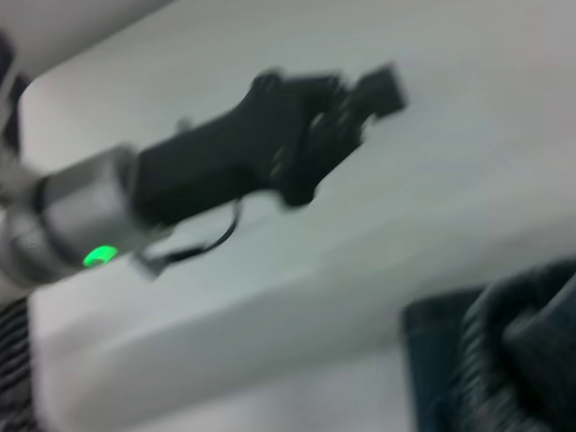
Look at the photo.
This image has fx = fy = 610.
Question: Less than 500 mm from the camera: is that where the spot at pixel (287,371) is? Reply YES or NO.
Answer: YES

Question: Depth to the spot at pixel (490,180), please. I need it in mm.
Answer: 373 mm

Question: I want to know how far the spot at pixel (433,56) is from the camera. I need it in mm.
Answer: 452 mm

Question: Tell me the distance between the spot at pixel (490,180) and the spot at pixel (439,139). I need it in mm.
Answer: 49 mm

Question: how far is it the spot at pixel (457,133) to the spot at pixel (300,384)
I need it in mm.
Answer: 190 mm

Question: Judging from the image, how far is the spot at pixel (433,56) from the spot at pixel (287,371), in mm?
Answer: 251 mm

Question: What is the depth value of the spot at pixel (333,382), in mm?
Answer: 343 mm

